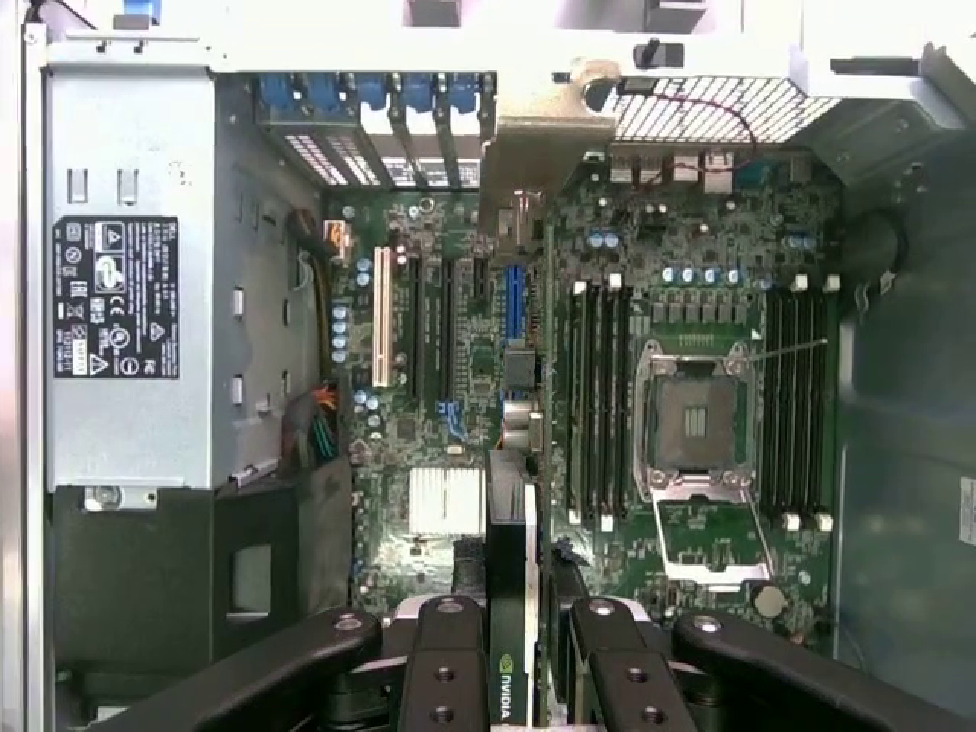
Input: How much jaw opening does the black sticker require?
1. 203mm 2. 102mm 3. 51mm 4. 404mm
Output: 3
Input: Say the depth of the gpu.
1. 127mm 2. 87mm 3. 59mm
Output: 1
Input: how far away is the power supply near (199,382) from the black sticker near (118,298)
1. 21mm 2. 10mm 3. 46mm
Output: 3
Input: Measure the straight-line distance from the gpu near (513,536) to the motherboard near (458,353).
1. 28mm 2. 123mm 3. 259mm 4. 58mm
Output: 3
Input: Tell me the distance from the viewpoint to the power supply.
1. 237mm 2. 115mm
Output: 1
